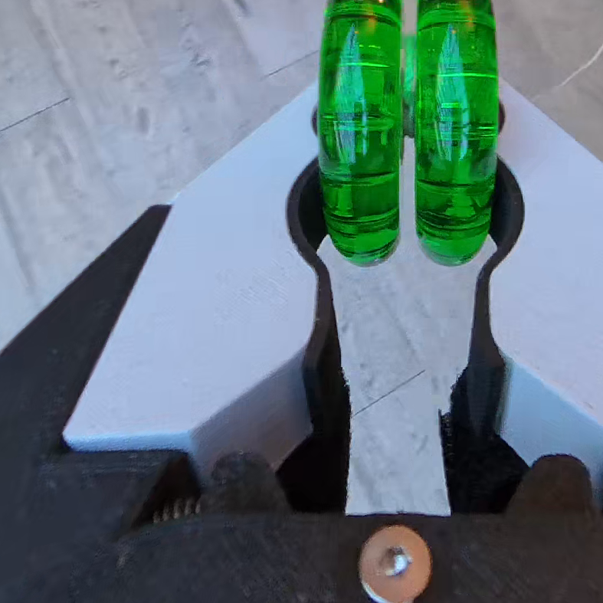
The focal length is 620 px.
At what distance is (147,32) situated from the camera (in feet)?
3.88

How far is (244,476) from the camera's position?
0.223 ft

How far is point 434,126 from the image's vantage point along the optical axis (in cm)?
8.7

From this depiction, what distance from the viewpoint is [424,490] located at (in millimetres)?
1029

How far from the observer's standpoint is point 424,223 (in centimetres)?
10.2

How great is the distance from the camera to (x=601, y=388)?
0.221ft

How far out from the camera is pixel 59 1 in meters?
1.22

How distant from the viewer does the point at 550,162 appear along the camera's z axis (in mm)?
94

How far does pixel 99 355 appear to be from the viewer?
8.2 centimetres
